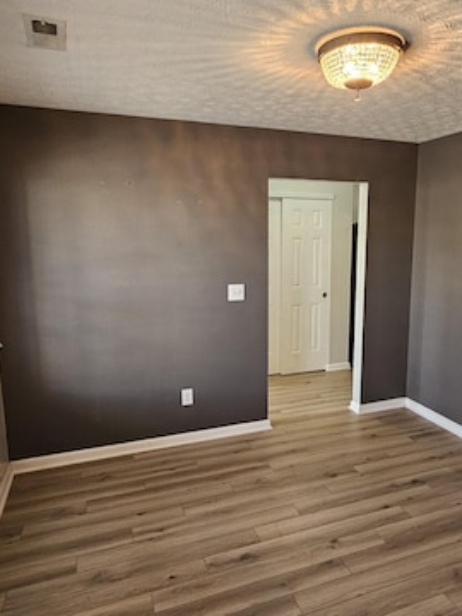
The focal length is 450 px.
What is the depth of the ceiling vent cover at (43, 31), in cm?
172.6
